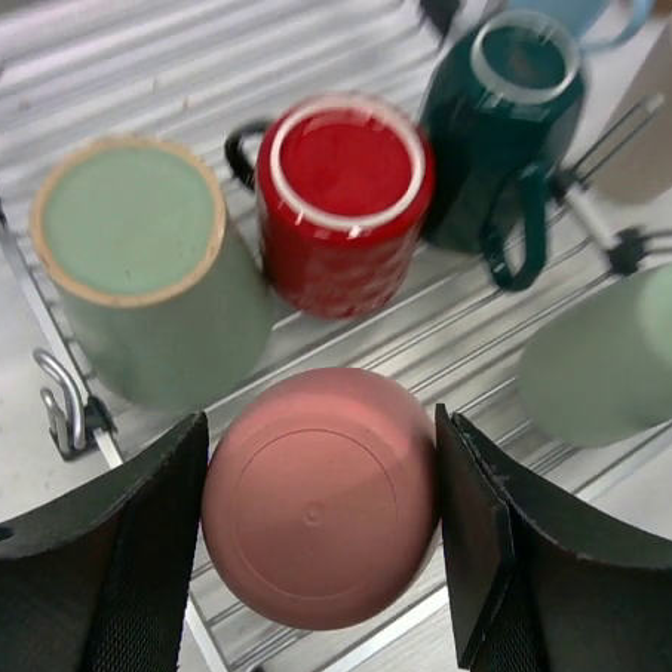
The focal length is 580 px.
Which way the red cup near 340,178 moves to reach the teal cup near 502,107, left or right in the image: right.
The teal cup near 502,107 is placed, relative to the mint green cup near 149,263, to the right in this shot.
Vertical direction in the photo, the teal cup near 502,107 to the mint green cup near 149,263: down.
